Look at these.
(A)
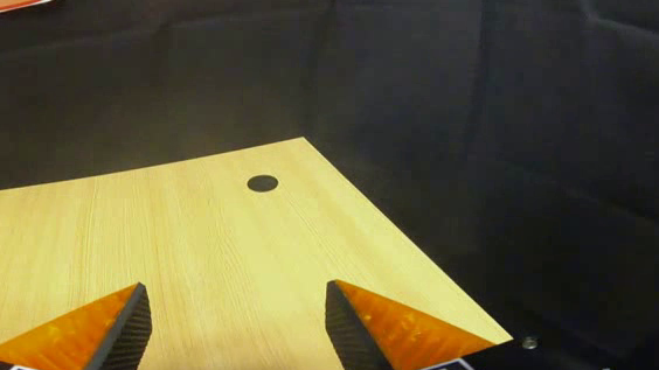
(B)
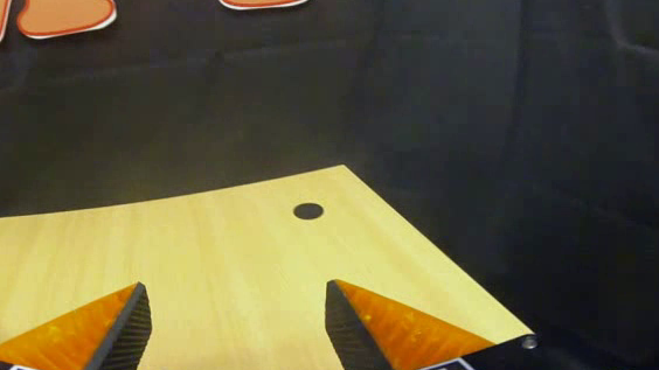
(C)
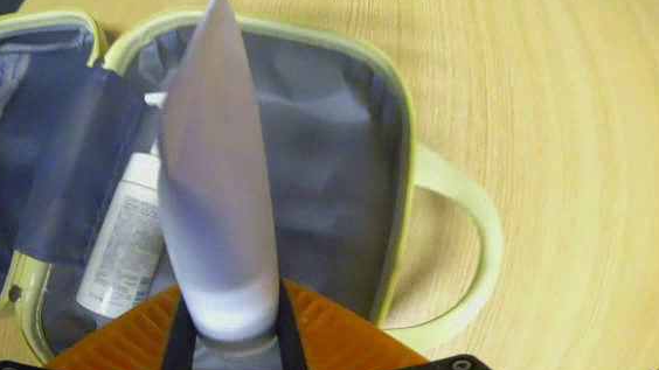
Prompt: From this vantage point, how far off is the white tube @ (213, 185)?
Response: The camera is separated from the white tube @ (213, 185) by 8.5 centimetres.

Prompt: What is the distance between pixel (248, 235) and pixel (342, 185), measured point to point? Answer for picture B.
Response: The distance separating pixel (248, 235) and pixel (342, 185) is roughly 23.8 centimetres.

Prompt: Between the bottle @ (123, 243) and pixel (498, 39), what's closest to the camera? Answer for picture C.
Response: When the bottle @ (123, 243) and pixel (498, 39) are compared by distance to the camera, the closer is the bottle @ (123, 243).

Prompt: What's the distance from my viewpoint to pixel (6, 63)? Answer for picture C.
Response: Pixel (6, 63) appears at a camera distance of 24.9 centimetres.

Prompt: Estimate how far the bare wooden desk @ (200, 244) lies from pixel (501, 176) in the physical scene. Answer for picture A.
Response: Pixel (501, 176) and the bare wooden desk @ (200, 244) are 57.3 centimetres apart.

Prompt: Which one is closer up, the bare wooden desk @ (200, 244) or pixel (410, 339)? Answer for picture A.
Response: Weighing the bare wooden desk @ (200, 244) against pixel (410, 339) for camera distance, the nearer is pixel (410, 339).

